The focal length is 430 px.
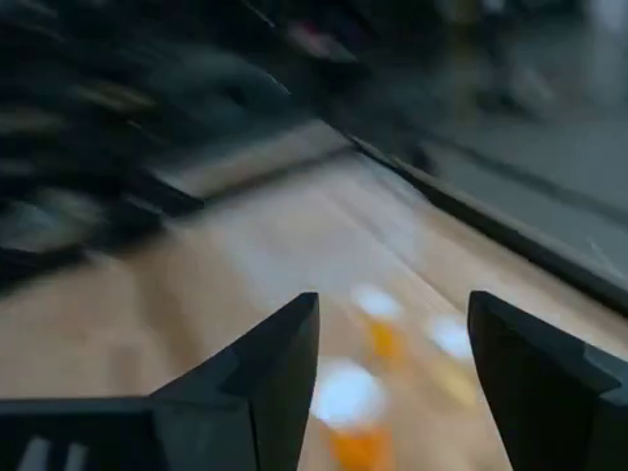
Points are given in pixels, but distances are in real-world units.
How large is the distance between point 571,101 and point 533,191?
1416mm

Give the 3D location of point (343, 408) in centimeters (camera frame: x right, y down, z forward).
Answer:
(2.4, 13.5, 32.8)

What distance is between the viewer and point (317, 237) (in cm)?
55.4

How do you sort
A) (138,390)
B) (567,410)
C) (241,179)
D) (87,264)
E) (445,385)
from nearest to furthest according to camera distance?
(567,410)
(445,385)
(138,390)
(87,264)
(241,179)

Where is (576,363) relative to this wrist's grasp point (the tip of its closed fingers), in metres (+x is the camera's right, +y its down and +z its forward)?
(0.018, 0.002, -0.045)

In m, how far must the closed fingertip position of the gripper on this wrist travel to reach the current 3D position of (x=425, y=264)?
0.351

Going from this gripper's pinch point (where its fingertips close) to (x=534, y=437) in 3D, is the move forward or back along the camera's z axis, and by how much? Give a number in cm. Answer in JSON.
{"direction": "back", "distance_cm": 3.8}

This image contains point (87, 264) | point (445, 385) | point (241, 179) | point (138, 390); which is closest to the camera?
point (445, 385)

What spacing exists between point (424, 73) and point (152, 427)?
3.973 metres

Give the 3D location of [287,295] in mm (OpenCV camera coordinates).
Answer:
(-28, 65, 468)

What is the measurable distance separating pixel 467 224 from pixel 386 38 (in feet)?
6.808

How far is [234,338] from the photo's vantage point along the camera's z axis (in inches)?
16.96

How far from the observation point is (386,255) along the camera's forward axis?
0.481 metres

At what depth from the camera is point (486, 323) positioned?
3.46 inches

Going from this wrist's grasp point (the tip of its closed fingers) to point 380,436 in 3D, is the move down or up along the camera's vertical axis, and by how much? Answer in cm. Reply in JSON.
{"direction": "down", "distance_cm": 12.5}

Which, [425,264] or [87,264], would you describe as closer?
[425,264]

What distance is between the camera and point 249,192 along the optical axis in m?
0.698

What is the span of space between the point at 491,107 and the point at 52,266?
10.805 feet

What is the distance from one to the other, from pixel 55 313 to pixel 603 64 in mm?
3870

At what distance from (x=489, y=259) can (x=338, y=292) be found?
0.531 feet

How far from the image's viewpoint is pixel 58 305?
564 millimetres

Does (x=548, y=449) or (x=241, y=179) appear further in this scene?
(x=241, y=179)

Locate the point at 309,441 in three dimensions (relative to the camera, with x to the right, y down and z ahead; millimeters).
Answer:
(-3, 151, 311)

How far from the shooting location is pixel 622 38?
286.6 cm

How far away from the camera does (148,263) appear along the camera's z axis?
1.977ft

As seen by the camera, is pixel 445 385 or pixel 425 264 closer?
pixel 445 385

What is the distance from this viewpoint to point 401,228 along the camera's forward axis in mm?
520
